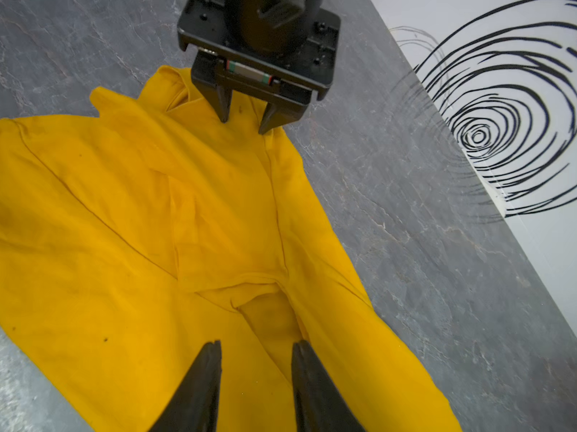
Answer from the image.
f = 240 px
Q1. Are my fingertips within 3 inches of the yellow t-shirt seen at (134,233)? (yes/no)
A1. no

